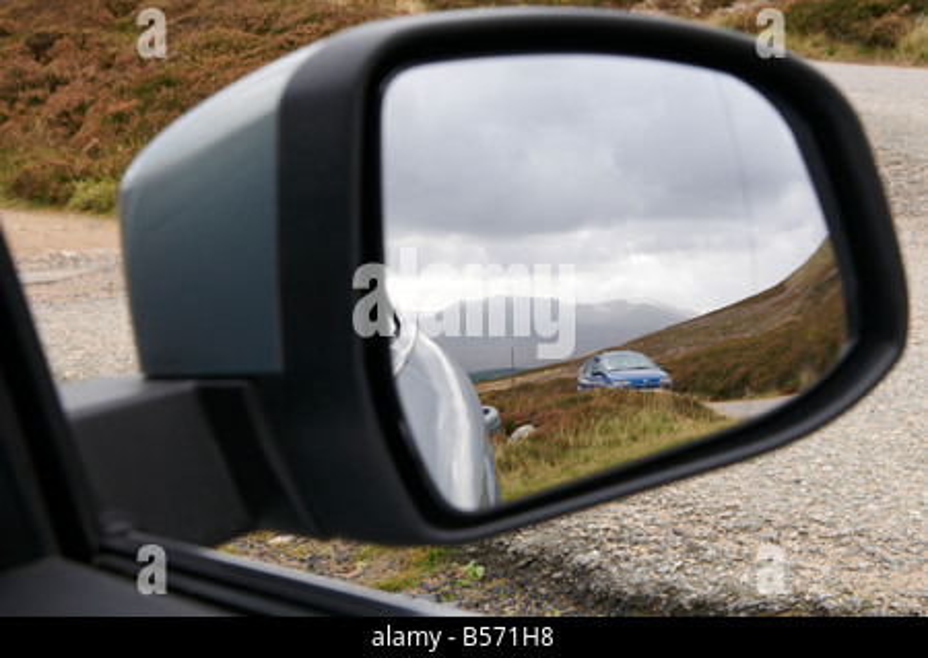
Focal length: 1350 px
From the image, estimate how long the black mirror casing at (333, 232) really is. Maybe 26.0 cm.
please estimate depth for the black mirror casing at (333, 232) Looks like 39.4 cm.
